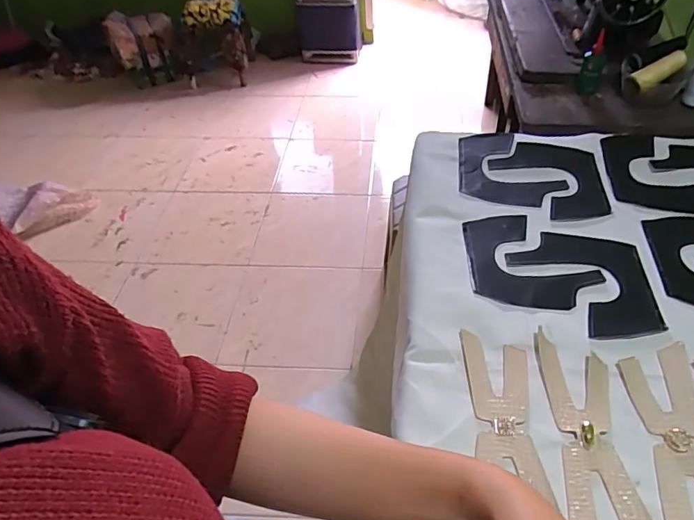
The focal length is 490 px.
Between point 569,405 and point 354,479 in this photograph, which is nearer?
point 354,479

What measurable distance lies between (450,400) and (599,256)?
0.310m

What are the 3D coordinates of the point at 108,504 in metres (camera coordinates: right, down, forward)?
(-0.079, 0.082, 0.171)

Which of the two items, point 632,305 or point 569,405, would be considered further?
point 632,305

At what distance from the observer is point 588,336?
570mm

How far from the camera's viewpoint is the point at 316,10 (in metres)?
2.468

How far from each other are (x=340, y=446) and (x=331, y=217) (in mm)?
1629

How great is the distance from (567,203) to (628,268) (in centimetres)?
15.1

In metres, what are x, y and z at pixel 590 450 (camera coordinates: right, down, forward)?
(0.248, 0.195, 0.477)

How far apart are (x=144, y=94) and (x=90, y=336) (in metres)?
2.673

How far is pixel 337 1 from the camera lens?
241.1 centimetres

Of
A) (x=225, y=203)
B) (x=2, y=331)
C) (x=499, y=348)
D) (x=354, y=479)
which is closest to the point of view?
(x=2, y=331)

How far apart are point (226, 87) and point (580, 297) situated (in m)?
2.315

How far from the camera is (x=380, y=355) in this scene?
1207 millimetres

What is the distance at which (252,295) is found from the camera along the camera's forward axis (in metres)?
1.595

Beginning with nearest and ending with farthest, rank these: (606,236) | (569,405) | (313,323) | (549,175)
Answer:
(569,405) < (606,236) < (549,175) < (313,323)

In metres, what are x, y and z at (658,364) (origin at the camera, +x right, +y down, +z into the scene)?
(0.361, 0.121, 0.535)

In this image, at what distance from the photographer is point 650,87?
891 millimetres

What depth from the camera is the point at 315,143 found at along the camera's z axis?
232.6cm

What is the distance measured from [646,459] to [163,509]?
472 millimetres

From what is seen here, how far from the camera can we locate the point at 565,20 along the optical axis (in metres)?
1.147

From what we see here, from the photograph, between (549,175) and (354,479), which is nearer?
(354,479)

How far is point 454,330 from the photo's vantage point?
59.0 centimetres
